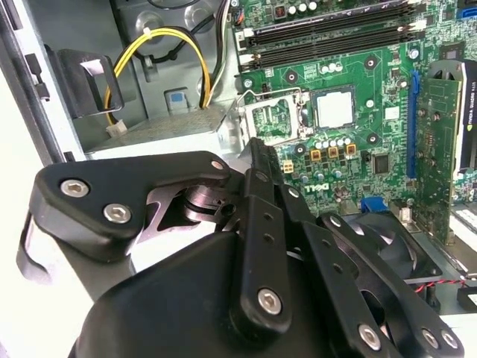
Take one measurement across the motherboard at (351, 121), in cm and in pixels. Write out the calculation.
True size ≈ 18.4 cm
Edges: (242, 121), (471, 121)
Size in pixels = 471 − 242 = 229 px
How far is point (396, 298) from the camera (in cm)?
9.1
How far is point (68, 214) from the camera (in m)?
0.066
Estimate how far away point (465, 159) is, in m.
0.236
